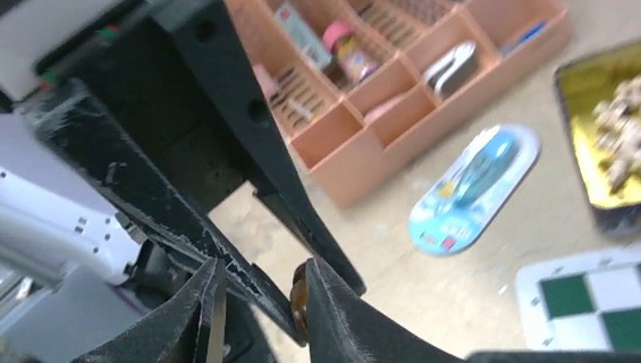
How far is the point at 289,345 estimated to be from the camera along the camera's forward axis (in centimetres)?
54.2

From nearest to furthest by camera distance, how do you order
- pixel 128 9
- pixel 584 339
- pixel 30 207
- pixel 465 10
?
pixel 128 9 → pixel 584 339 → pixel 30 207 → pixel 465 10

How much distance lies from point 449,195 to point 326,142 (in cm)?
15.3

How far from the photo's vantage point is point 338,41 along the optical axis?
70.6 centimetres

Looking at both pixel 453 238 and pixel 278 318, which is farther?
pixel 453 238

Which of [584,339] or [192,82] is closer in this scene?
[192,82]

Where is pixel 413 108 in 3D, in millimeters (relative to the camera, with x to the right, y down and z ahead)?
(105, -83, 585)

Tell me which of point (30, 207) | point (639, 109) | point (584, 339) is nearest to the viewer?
point (584, 339)

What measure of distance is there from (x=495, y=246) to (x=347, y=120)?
213 mm

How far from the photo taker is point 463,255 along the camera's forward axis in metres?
0.509

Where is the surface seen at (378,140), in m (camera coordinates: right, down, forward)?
(0.065, -0.047, 0.584)

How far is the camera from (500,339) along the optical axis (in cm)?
44.8

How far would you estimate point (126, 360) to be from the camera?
69mm

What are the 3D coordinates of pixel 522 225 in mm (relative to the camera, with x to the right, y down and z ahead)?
(195, 43, 499)

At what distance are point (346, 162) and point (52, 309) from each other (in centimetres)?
58.3

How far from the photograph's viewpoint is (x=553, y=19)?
0.578 metres

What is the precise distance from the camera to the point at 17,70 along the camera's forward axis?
145 millimetres

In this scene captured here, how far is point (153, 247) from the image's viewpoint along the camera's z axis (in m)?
0.516

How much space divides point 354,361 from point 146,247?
1.595 ft

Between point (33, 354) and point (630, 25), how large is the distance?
0.934 meters

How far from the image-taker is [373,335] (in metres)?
0.086

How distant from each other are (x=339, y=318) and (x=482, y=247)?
44.1 cm

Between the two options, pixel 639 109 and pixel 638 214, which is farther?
pixel 639 109
